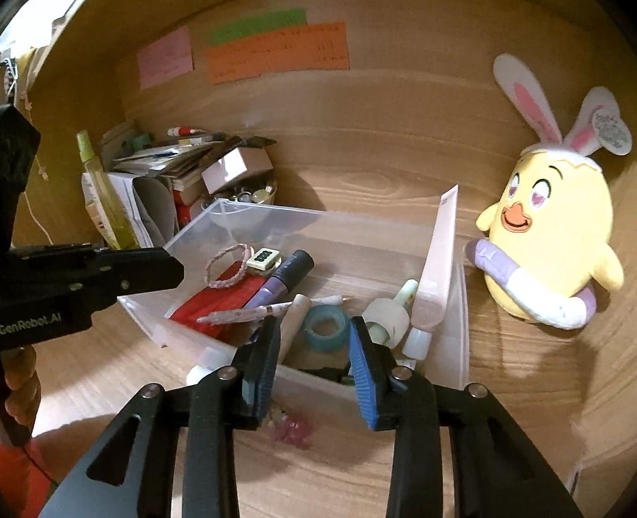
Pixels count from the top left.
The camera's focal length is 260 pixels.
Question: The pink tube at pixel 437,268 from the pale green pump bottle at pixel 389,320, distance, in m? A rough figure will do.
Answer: They're about 0.06m apart.

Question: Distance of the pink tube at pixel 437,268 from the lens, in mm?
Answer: I'd estimate 194mm.

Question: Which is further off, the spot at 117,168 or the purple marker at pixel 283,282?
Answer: The spot at 117,168 is further.

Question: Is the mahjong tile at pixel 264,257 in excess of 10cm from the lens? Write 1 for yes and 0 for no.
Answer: 1

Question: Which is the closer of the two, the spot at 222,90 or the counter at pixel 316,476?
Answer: The counter at pixel 316,476 sits closer.

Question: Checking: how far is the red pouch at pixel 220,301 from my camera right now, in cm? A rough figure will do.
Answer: Depth: 24cm.

